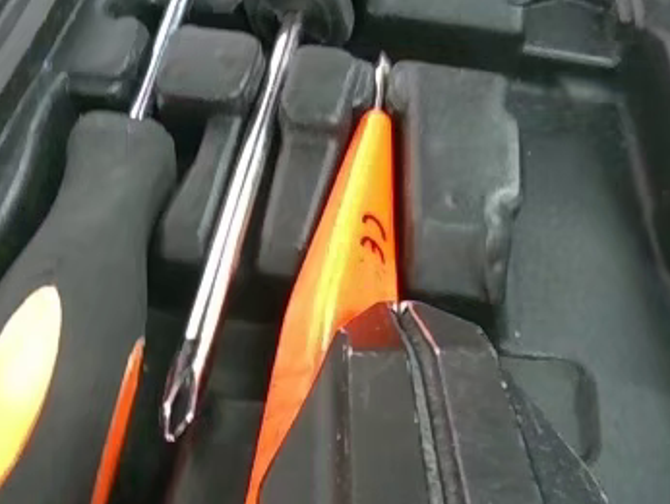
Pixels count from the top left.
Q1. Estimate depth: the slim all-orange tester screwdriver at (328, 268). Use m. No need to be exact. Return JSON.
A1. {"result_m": 0.10}

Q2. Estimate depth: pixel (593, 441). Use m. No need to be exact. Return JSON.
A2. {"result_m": 0.12}

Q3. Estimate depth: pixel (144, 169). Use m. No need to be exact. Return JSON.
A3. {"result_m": 0.13}

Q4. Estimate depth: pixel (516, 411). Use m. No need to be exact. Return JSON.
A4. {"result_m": 0.07}

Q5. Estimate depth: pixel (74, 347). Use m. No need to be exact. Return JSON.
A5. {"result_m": 0.10}

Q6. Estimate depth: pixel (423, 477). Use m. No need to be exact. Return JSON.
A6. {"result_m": 0.06}

